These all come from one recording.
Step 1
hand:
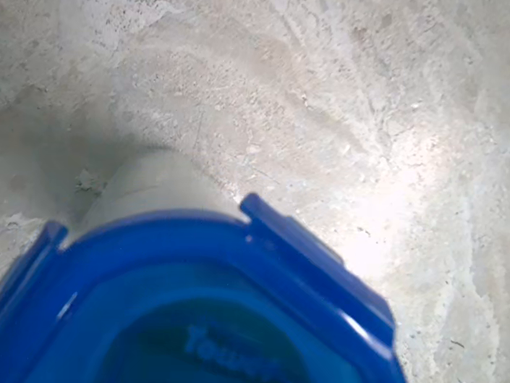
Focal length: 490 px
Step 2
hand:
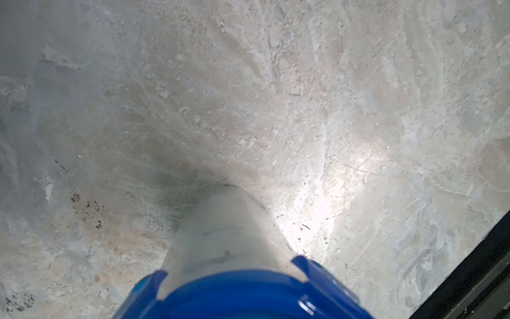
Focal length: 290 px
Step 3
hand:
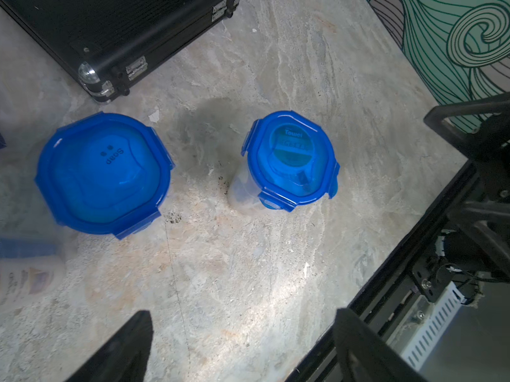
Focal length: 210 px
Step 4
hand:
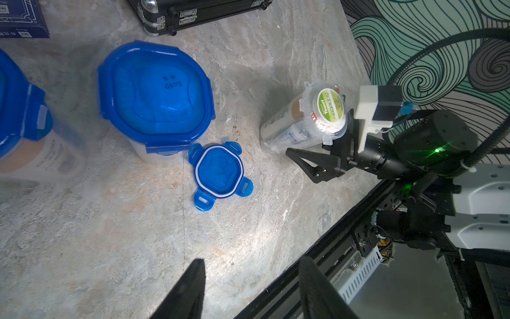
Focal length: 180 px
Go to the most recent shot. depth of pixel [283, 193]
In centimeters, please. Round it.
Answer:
36 cm
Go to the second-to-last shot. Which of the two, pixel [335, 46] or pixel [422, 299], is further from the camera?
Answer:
Pixel [335, 46]
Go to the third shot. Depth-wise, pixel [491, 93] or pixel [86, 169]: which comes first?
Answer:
Pixel [86, 169]
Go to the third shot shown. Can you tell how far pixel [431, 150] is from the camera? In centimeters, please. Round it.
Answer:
49 cm
